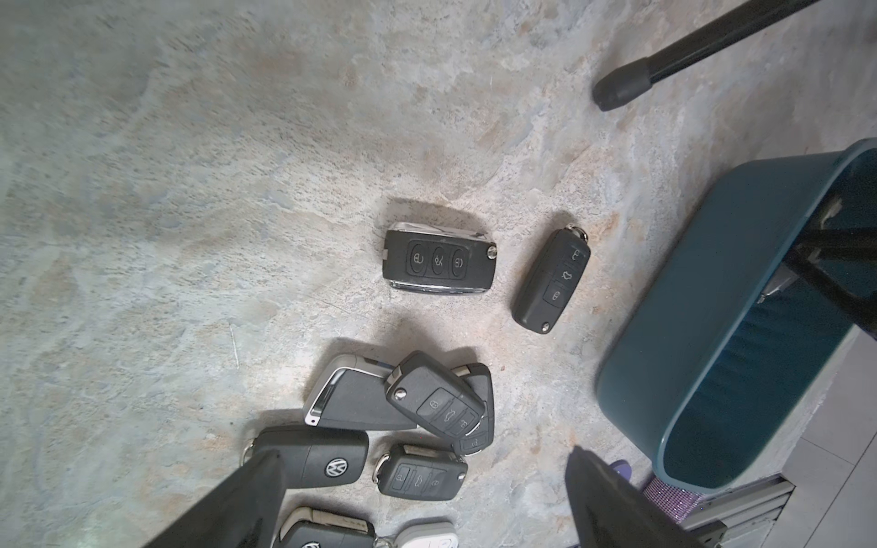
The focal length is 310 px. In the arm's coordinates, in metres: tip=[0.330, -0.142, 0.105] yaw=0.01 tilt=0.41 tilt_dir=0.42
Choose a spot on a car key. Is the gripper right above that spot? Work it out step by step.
Car key: at (558, 267)
Where the gripper would land: (368, 331)
Offset right in the picture ≈ 0.116 m
Offset up in the picture ≈ 0.030 m
Picture right, in the arm's axes = (cos(yaw), sin(yaw)) = (cos(0.01), sin(0.01)) = (1.000, 0.010)
Picture up, in the arm's axes = (-sin(yaw), cos(yaw)) = (-0.010, 1.000)
Move = offset right × picture right + offset up × picture up = 0.116 × (1.000, 0.010) + 0.030 × (-0.010, 1.000) = (0.116, 0.031) m
Goal = tip + move = (0.330, -0.142) + (0.116, 0.031) = (0.446, -0.111) m
Length of the move = √(0.116² + 0.031²) = 0.120 m
Lined up (within 0.02 m)? 0.120 ≥ 0.02, so no
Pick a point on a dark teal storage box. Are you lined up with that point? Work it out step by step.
Dark teal storage box: at (708, 402)
Where the gripper would land: (368, 331)
Offset right in the picture ≈ 0.311 m
Offset up in the picture ≈ -0.110 m
Picture right, in the arm's axes = (cos(yaw), sin(yaw)) = (cos(0.01), sin(0.01)) = (1.000, 0.010)
Picture up, in the arm's axes = (-sin(yaw), cos(yaw)) = (-0.010, 1.000)
Move = offset right × picture right + offset up × picture up = 0.311 × (1.000, 0.010) + (-0.110) × (-0.010, 1.000) = (0.312, -0.107) m
Goal = tip + move = (0.330, -0.142) + (0.312, -0.107) = (0.642, -0.249) m
Length of the move = √(0.312² + (-0.107)²) = 0.330 m
Lined up (within 0.02 m)? 0.330 ≥ 0.02, so no
